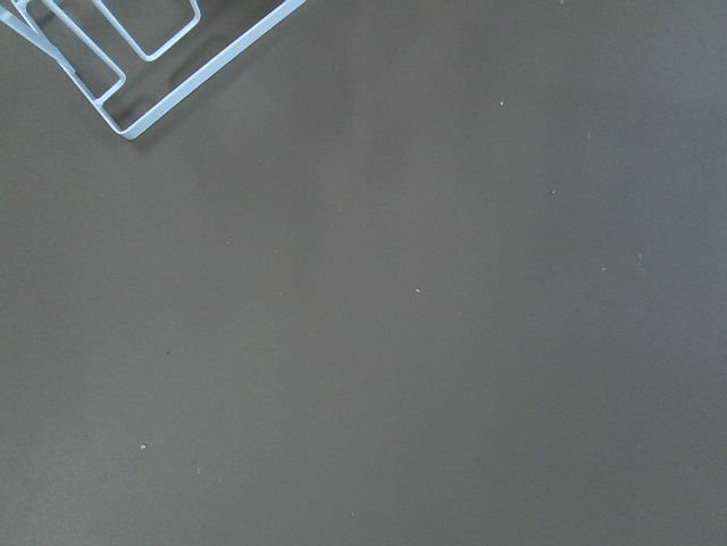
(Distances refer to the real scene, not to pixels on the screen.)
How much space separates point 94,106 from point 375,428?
267 mm

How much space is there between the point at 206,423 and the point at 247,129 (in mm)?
190

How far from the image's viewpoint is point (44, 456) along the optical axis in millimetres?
337

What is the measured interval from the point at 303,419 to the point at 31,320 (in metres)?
0.185

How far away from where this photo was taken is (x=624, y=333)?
0.344 meters

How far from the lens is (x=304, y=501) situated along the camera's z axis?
13.43 inches

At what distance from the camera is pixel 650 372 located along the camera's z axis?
1.132 ft

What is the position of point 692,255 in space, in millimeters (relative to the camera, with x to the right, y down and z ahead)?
(215, -14, 345)

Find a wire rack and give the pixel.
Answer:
[149,67]

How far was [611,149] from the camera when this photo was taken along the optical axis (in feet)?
1.125

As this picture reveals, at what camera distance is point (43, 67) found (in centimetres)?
33.4

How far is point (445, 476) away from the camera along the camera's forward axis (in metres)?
0.343

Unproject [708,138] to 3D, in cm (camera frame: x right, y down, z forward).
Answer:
(22.5, -9.0, 34.4)

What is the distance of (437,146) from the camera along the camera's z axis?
34.0cm

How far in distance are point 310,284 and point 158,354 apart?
0.350 feet
